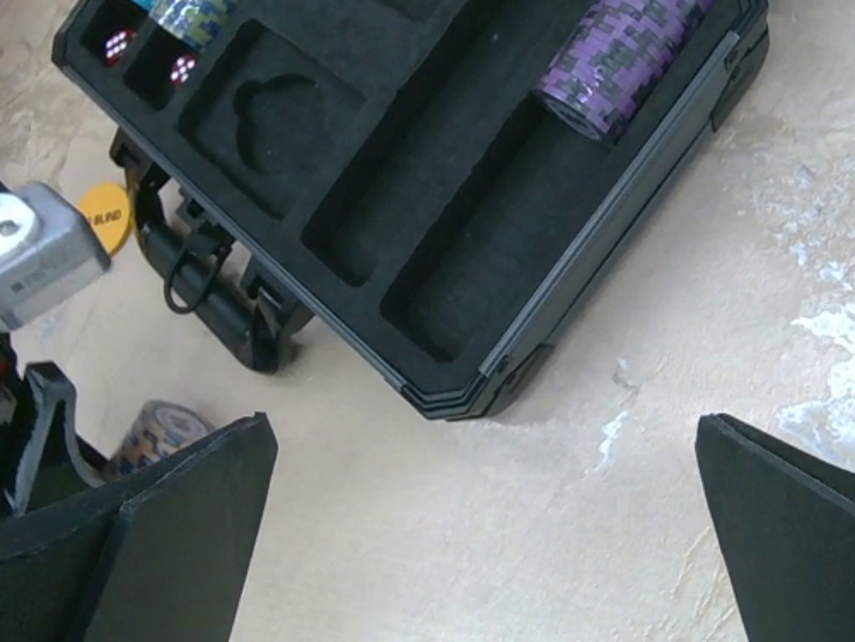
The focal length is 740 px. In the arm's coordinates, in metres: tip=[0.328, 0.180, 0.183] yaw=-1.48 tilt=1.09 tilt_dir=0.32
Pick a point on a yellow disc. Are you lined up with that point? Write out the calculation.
Yellow disc: at (108, 207)
Where the gripper would land, going straight down: (651, 449)
Offset right in the image ≈ -0.310 m
Offset up in the image ≈ 0.143 m
Image right, in the arm's axes = (cos(yaw), sin(yaw)) = (cos(-1.48), sin(-1.48)) = (0.091, -0.996)
Image up, in the arm's axes = (-sin(yaw), cos(yaw)) = (0.996, 0.091)
Move = offset right × image right + offset up × image up = -0.310 × (0.091, -0.996) + 0.143 × (0.996, 0.091) = (0.114, 0.322) m
New position = tip + move = (0.328, 0.180) + (0.114, 0.322) = (0.442, 0.502) m
Length of the move = √(0.114² + 0.322²) = 0.342 m
Lined up (within 0.02 m)? 0.342 ≥ 0.02, so no
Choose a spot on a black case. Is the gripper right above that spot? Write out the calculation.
Black case: at (364, 154)
Where the gripper would land, going straight down: (651, 449)
Offset right in the image ≈ -0.105 m
Offset up in the image ≈ 0.124 m
Image right, in the arm's axes = (cos(yaw), sin(yaw)) = (cos(-1.48), sin(-1.48)) = (0.091, -0.996)
Image up, in the arm's axes = (-sin(yaw), cos(yaw)) = (0.996, 0.091)
Move = offset right × image right + offset up × image up = -0.105 × (0.091, -0.996) + 0.124 × (0.996, 0.091) = (0.114, 0.116) m
New position = tip + move = (0.328, 0.180) + (0.114, 0.116) = (0.442, 0.296) m
Length of the move = √(0.114² + 0.116²) = 0.163 m
Lined up (within 0.02 m)? 0.163 ≥ 0.02, so no
